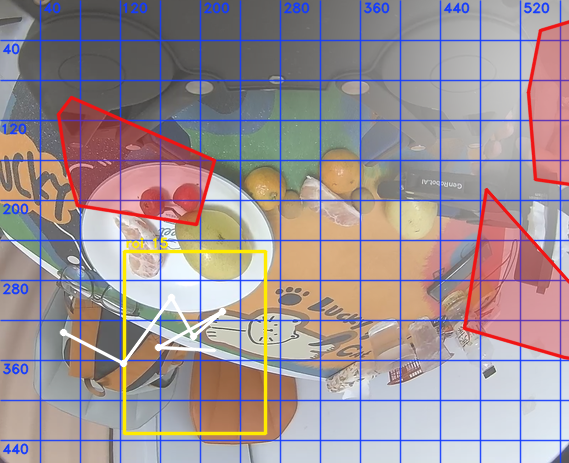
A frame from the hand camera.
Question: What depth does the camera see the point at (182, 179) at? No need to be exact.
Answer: 23 centimeters

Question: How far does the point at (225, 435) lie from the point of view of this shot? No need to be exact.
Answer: 84 centimeters

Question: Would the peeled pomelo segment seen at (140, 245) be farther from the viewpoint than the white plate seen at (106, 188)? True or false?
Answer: True

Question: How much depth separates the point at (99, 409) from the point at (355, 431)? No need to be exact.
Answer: 25 centimeters

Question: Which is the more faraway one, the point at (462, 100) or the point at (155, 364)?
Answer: The point at (155, 364)

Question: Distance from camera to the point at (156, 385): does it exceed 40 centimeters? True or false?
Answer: True

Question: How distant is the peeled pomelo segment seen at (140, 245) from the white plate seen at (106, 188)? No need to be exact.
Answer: 8 centimeters

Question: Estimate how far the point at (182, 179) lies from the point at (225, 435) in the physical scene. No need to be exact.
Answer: 110 centimeters

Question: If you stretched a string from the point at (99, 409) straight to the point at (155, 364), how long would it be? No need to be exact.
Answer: 28 centimeters

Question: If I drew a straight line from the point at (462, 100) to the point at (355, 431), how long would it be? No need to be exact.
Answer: 110 centimeters

